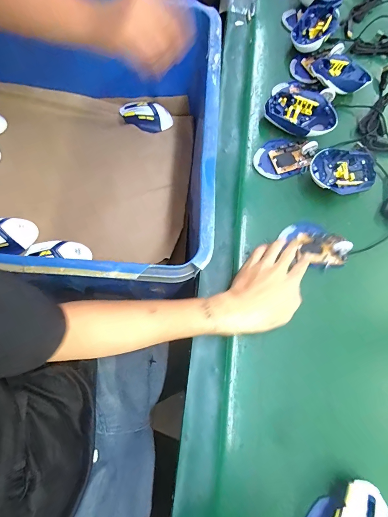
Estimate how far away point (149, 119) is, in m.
0.65
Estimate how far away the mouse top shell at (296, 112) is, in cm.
50.2
